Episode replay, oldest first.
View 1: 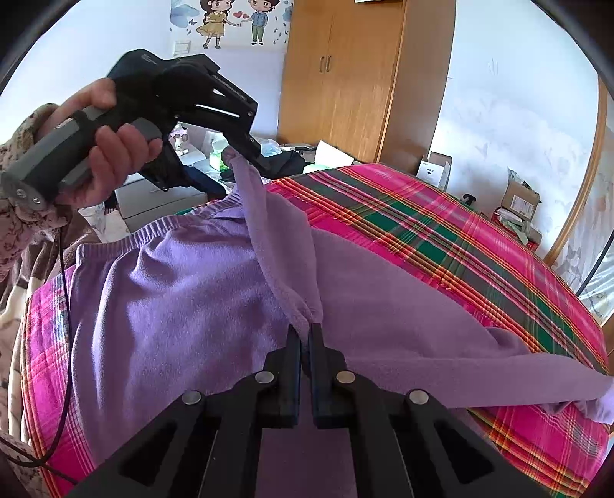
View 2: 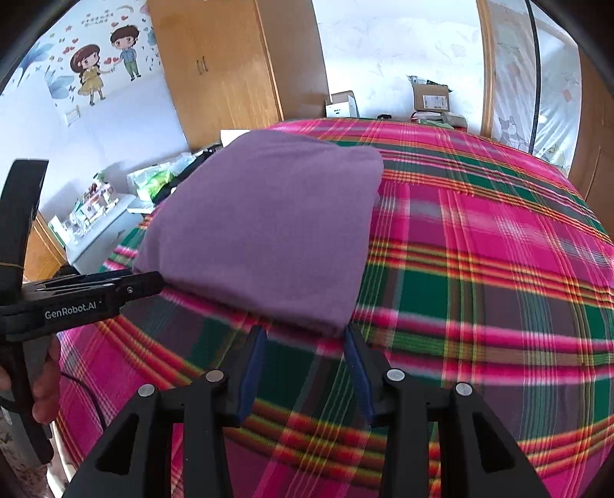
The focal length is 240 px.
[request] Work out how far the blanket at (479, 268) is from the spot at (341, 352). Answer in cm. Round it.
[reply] around 13 centimeters
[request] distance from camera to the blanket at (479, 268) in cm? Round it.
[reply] around 15 centimeters
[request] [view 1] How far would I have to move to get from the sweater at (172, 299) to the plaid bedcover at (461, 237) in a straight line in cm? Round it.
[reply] around 38 centimeters
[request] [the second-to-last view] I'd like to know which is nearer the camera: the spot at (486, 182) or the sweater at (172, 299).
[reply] the sweater at (172, 299)
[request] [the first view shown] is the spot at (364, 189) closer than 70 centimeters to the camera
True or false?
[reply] true
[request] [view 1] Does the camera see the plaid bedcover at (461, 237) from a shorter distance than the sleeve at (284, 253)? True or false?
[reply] false
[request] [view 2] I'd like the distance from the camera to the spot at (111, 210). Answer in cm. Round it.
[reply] around 75 centimeters
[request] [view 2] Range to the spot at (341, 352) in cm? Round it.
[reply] around 13 centimeters
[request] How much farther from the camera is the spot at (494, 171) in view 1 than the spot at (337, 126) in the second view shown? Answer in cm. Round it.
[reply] 46 centimeters
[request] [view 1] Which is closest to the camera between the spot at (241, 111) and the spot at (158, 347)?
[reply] the spot at (158, 347)
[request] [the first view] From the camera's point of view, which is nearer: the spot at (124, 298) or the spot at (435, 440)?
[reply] the spot at (435, 440)
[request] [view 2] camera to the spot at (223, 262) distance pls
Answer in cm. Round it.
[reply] around 15 centimeters
